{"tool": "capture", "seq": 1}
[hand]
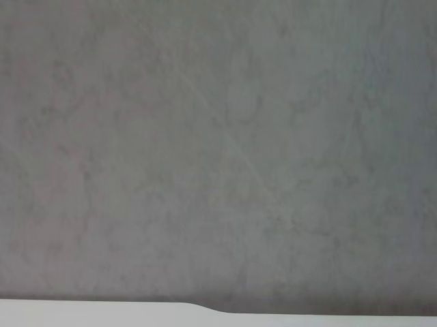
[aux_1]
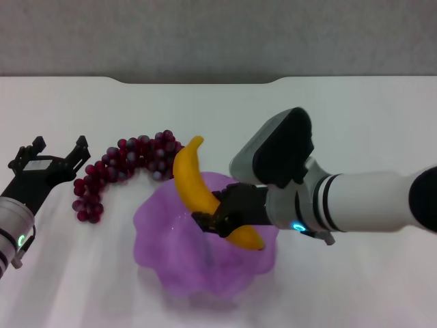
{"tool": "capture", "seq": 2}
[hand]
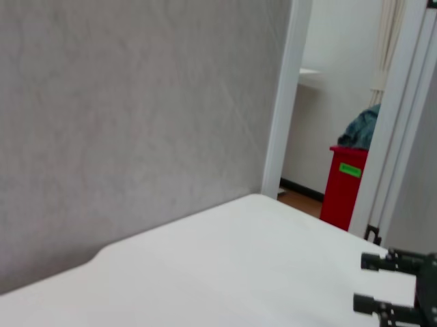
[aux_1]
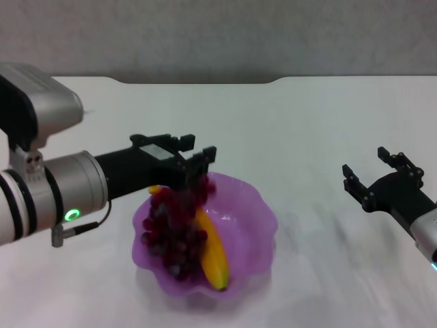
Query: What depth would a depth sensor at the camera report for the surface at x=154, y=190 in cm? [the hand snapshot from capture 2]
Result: 72
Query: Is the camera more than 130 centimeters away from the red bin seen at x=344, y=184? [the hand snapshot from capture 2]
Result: yep
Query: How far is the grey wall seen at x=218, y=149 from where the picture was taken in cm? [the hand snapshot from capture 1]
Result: 52
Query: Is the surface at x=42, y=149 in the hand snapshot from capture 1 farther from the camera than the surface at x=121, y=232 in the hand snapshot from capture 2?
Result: nope
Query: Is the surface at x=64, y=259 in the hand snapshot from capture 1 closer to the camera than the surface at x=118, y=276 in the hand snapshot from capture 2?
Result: yep
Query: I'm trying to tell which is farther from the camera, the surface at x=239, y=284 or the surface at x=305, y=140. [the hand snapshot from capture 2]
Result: surface at x=305, y=140
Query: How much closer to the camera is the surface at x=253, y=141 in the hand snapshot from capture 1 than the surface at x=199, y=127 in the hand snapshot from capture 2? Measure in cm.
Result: 23
